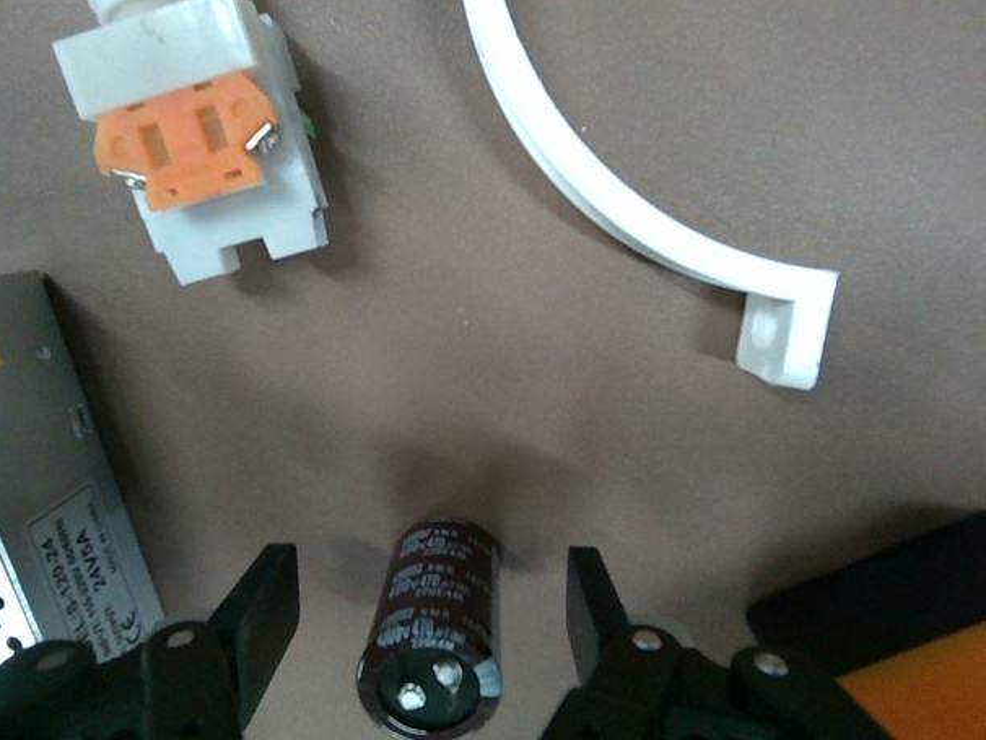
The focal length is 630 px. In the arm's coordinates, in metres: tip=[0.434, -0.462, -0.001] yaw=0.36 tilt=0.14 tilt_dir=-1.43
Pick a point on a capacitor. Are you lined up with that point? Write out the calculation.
Capacitor: pixel (433, 625)
Spot straight below the gripper: (430, 595)
Offset right in the image ~ 0.004 m
Offset up in the image ~ 0.018 m, after correcting for the viewing angle (in raw pixels, the point is below the landing spot)
Image right, in the arm's axes = (cos(yaw), sin(yaw)) = (cos(0.36), sin(0.36)) = (0.936, 0.352)
Image up, in the arm's axes = (-sin(yaw), cos(yaw)) = (-0.352, 0.936)
Move = offset right * image right + offset up * image up = 0.004 * (0.936, 0.352) + 0.018 * (-0.352, 0.936) = (-0.003, 0.018) m
New position = tip + move = (0.434, -0.462) + (-0.003, 0.018) = (0.431, -0.444) m
Length of the move = sqrt((-0.003)**2 + 0.018**2) = 0.018 m
Lined up (within 0.02 m)? 0.018 < 0.02, so yes
